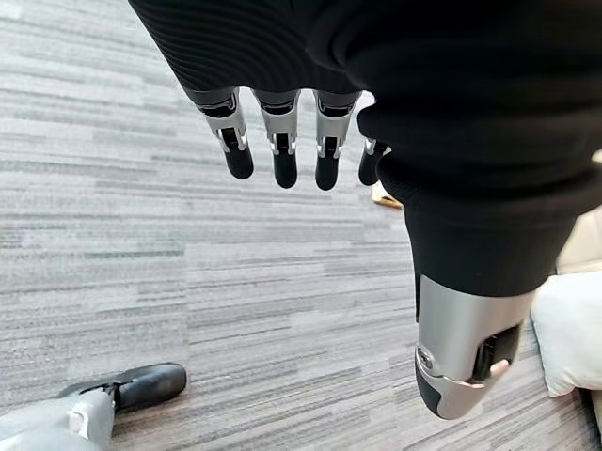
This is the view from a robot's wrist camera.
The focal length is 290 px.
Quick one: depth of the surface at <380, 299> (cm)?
The depth is 79.1 centimetres.
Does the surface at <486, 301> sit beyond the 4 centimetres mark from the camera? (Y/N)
Y
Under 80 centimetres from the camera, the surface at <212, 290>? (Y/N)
Y
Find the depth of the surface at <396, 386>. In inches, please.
I'd say 29.4 inches.
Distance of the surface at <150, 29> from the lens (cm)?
Its depth is about 7.3 centimetres.
